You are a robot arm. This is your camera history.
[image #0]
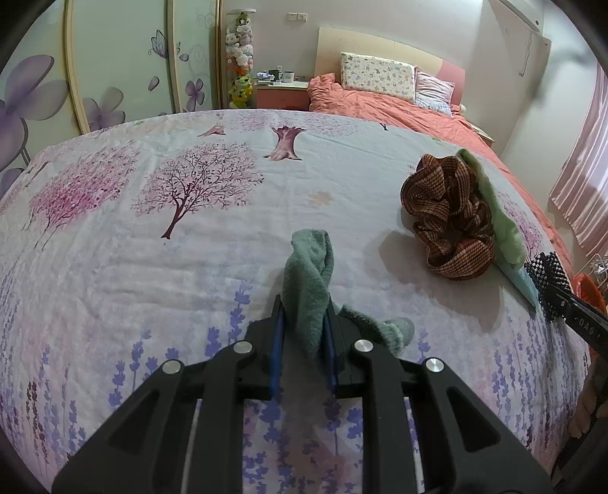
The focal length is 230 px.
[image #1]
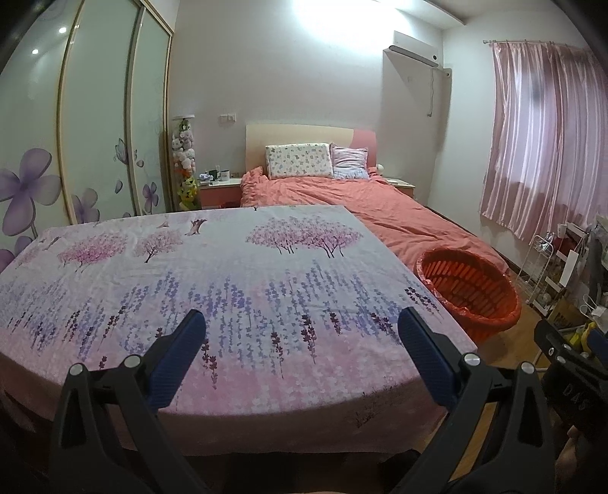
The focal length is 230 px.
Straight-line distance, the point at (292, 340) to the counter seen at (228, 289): 0.139 meters.
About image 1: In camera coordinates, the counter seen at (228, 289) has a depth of 0.350 meters.
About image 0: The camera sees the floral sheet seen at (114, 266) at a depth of 0.134 meters.
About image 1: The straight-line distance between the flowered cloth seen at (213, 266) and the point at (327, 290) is 0.208 meters.
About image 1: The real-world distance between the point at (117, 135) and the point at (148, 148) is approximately 0.531 meters.
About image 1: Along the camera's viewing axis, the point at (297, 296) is 0.349 meters out.
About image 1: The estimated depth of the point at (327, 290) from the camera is 0.365 meters.
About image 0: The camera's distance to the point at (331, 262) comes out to 0.133 meters.
